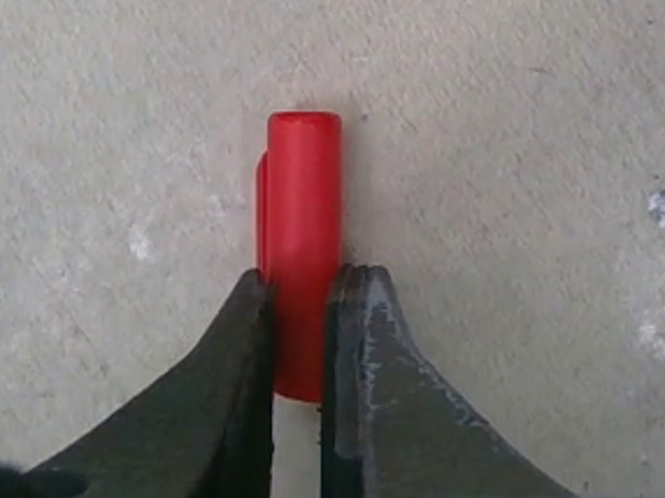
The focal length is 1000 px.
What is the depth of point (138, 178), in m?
0.157
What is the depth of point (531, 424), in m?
0.154
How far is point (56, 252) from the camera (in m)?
0.158
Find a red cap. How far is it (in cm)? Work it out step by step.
Location: (301, 208)
Edges: (301, 112), (301, 401)
Span in the image = 401 − 112 = 289 px
Real span ≈ 4.1 cm
Distance from the camera = focal length × real span ÷ span in the image = 1000 × 4.1 ÷ 289 = 14.2 cm
